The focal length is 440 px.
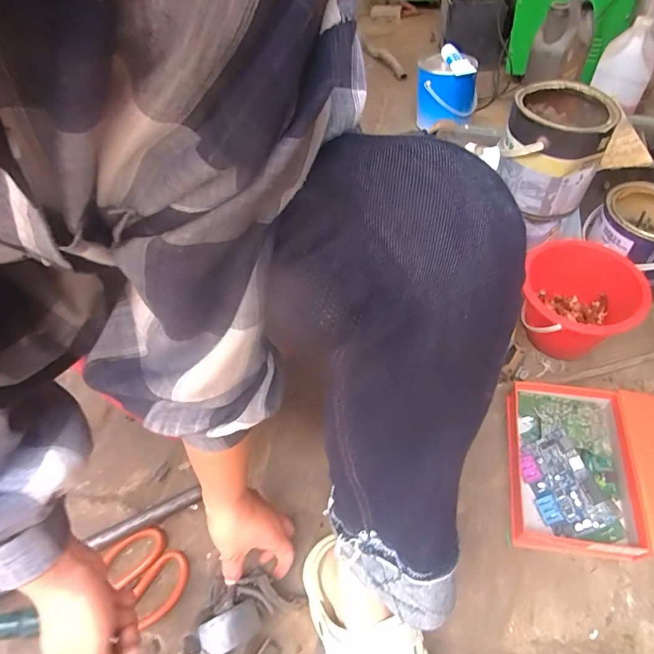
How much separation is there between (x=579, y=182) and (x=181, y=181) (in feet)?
2.099

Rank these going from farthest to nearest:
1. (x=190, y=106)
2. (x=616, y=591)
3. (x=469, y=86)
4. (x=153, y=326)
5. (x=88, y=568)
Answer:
(x=469, y=86) → (x=616, y=591) → (x=88, y=568) → (x=153, y=326) → (x=190, y=106)

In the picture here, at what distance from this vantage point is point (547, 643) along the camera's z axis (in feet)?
1.525

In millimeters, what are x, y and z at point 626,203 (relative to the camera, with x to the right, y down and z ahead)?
(554, -228, 719)

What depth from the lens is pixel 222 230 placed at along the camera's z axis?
21.9 centimetres

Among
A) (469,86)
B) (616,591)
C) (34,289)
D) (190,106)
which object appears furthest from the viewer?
(469,86)

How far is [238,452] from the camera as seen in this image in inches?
16.36

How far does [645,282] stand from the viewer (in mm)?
578

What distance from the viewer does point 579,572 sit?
0.500 metres

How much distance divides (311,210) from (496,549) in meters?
0.502

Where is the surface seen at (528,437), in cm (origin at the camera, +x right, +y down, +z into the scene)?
(29.6, 15.9, 59.9)

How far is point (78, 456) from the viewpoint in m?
0.398

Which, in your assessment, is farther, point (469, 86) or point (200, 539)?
point (469, 86)

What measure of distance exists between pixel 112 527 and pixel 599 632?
0.593 metres

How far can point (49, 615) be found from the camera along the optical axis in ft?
1.325

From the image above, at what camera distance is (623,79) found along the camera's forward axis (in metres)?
0.805

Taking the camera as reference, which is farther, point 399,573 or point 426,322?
point 399,573

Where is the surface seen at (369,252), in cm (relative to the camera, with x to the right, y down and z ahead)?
(2.2, -3.5, 20.0)

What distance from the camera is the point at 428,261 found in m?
0.191

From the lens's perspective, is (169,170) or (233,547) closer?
(169,170)

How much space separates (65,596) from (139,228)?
13.04 inches

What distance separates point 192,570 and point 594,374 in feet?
2.072

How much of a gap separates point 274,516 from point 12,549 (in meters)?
0.225
